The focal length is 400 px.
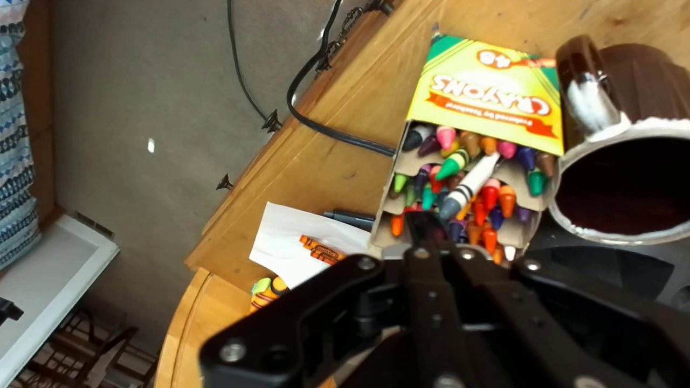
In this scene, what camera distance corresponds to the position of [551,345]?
0.260 feet

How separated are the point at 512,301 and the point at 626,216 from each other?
6.08 inches

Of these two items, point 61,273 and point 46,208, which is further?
point 61,273

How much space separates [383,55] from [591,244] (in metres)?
0.184

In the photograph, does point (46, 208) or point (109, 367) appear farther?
point (109, 367)

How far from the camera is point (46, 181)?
2.222 meters

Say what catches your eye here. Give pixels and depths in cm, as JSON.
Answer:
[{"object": "dark brown mug", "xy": [647, 81], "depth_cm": 17.9}]

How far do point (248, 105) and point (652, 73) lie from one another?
1.364 metres

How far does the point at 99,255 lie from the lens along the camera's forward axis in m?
2.872

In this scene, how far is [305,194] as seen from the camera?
0.403 metres

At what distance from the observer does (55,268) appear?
106.00 inches

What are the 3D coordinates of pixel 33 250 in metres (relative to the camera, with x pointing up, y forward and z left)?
(-0.364, 2.630, 2.091)

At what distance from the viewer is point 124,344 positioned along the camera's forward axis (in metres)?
4.421

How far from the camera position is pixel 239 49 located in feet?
4.128

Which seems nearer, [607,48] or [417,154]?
[417,154]

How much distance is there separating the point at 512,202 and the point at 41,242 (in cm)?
329.5

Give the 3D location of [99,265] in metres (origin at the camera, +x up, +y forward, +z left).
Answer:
(-0.505, 2.860, 1.796)

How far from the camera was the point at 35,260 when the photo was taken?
8.616ft
